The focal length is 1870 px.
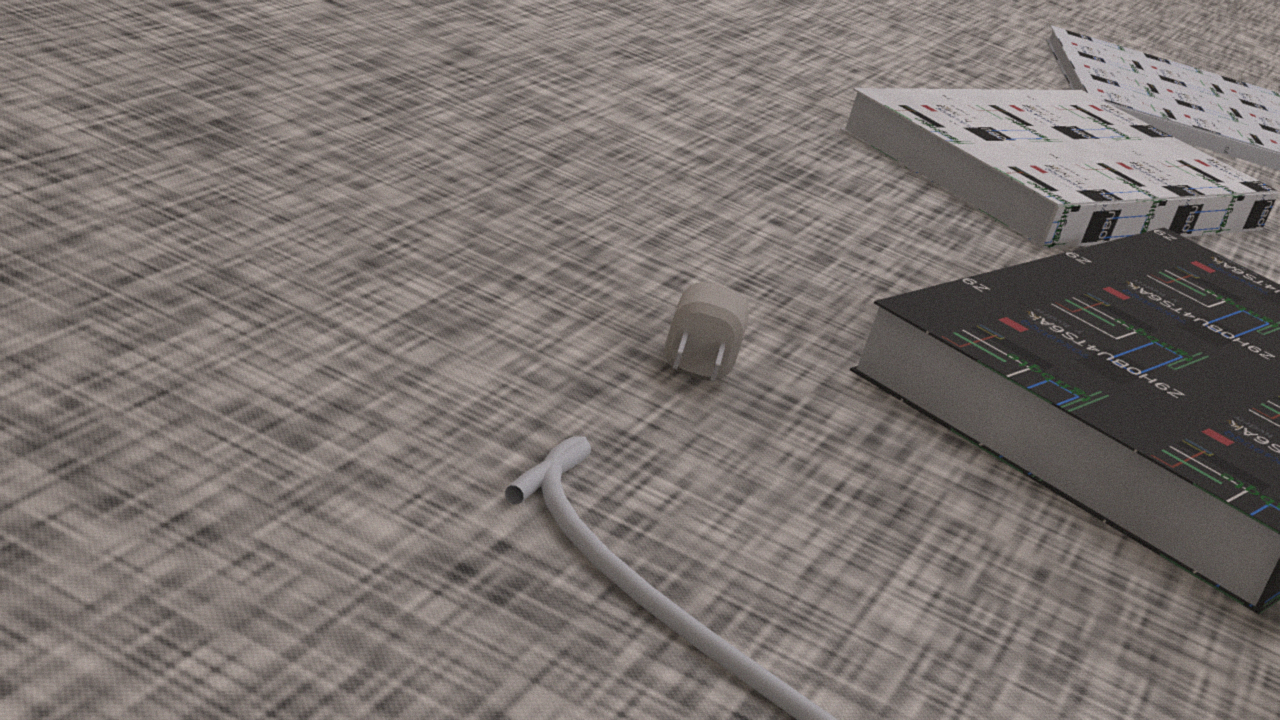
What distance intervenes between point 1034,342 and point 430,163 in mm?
244

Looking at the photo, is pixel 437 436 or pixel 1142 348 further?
pixel 1142 348

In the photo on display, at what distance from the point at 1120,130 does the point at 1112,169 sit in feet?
0.274

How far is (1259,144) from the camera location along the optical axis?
1106mm

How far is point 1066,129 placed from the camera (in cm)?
96.3

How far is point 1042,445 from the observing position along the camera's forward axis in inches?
24.48

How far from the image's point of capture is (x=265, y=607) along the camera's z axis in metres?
0.442

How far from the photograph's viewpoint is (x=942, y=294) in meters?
0.677

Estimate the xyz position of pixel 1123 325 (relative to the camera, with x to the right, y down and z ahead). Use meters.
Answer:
(0.181, -0.013, 0.701)

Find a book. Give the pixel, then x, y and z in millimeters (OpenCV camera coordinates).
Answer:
[1057, 164], at (201, -94, 898)

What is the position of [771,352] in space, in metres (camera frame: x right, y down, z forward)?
(0.046, -0.003, 0.659)

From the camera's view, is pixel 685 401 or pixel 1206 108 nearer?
pixel 685 401

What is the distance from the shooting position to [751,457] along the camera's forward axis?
22.91 inches

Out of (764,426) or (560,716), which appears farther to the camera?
(764,426)

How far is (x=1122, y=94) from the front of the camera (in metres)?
1.125

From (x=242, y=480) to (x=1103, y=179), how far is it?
536 mm

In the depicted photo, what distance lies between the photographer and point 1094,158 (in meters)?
0.927

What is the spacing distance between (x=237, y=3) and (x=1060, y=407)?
435 mm
